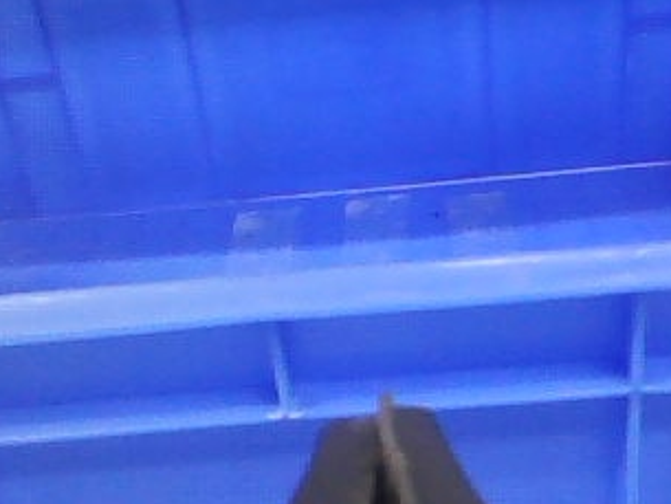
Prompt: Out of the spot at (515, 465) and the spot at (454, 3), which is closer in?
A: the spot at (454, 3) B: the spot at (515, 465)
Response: B: the spot at (515, 465)

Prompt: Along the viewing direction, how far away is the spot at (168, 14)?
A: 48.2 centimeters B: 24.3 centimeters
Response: A: 48.2 centimeters

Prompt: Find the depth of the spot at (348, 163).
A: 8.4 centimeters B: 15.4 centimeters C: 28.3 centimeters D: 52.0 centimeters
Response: D: 52.0 centimeters

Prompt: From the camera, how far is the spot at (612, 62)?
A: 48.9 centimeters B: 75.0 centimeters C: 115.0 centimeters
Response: A: 48.9 centimeters

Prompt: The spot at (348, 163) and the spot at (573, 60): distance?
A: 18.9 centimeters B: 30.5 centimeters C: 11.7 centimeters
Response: C: 11.7 centimeters

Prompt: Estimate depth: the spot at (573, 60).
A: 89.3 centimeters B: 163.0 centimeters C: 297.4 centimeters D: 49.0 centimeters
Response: D: 49.0 centimeters

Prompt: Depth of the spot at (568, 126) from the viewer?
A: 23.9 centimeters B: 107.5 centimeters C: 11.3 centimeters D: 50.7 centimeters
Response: D: 50.7 centimeters

